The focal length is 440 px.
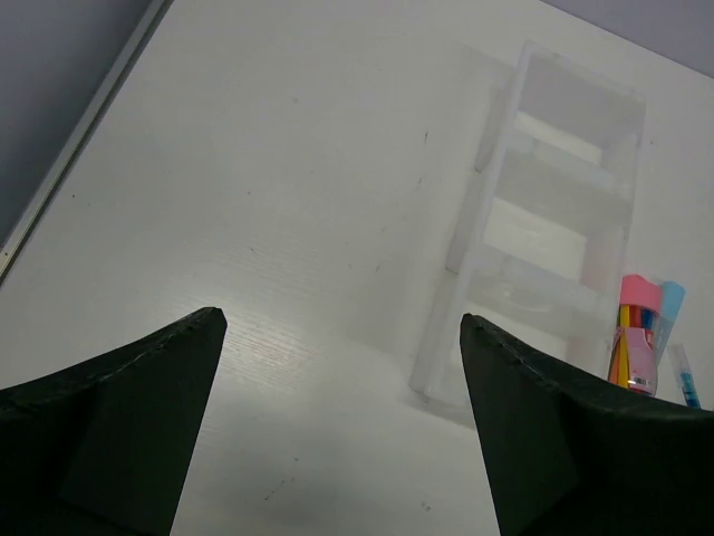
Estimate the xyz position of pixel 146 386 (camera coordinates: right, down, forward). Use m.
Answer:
(-0.047, 0.026, 0.098)

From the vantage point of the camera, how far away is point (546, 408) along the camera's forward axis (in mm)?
82

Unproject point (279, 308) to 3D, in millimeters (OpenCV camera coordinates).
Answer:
(-69, 32, 388)

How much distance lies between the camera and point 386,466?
1.216 feet

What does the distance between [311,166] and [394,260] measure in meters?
0.123

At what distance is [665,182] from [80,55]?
2.140 ft

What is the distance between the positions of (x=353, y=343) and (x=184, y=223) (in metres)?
0.185

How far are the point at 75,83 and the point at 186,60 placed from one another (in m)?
0.106

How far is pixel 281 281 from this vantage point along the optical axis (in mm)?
395

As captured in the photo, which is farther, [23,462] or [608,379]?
[608,379]

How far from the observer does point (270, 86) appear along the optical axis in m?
0.447

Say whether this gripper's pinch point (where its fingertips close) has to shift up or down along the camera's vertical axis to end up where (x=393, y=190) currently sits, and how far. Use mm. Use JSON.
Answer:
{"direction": "up", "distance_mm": 99}

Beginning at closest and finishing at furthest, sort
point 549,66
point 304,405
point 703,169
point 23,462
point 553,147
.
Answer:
point 23,462 → point 304,405 → point 553,147 → point 549,66 → point 703,169

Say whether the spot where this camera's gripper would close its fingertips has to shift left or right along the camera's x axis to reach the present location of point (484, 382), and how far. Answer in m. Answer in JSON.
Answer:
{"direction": "right", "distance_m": 0.041}

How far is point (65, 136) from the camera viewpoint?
0.402m

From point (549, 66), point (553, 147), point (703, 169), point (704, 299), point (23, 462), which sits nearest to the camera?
point (23, 462)

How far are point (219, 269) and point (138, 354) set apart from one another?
0.976ft

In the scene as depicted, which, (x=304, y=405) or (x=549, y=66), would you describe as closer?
(x=304, y=405)

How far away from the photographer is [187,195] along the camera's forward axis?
15.74 inches

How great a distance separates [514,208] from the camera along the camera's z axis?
0.464 m

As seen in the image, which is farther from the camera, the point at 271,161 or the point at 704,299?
the point at 704,299

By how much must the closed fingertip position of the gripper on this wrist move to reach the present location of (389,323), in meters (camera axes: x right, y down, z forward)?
(0.036, 0.030, 0.255)

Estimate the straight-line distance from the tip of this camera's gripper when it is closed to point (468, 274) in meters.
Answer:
0.221

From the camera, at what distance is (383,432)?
378 mm

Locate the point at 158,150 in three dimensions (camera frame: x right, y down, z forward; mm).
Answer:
(-185, -114, 406)

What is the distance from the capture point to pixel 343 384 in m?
0.382

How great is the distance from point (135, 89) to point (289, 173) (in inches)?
6.60
